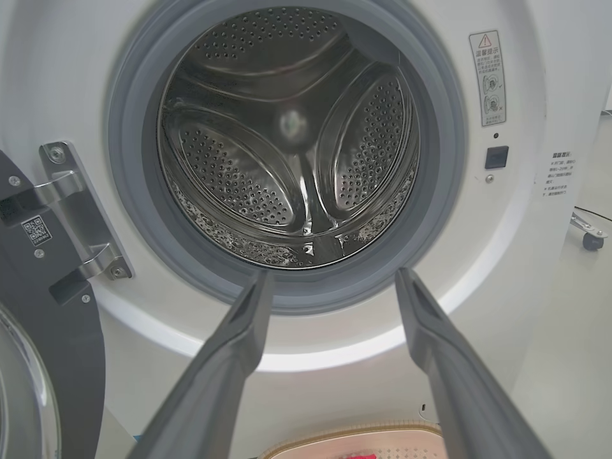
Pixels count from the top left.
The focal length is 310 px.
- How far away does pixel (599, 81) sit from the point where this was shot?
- It's roughly 23.6 centimetres from the lens.
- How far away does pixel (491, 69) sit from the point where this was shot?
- It's roughly 24.5 centimetres from the lens.
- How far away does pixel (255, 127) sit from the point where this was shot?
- It's roughly 56.1 centimetres from the lens.
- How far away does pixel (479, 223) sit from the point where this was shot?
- It's roughly 31.4 centimetres from the lens.
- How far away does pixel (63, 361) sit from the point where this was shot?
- It's roughly 24.4 centimetres from the lens.
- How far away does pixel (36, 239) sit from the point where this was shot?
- It's roughly 23.0 centimetres from the lens.
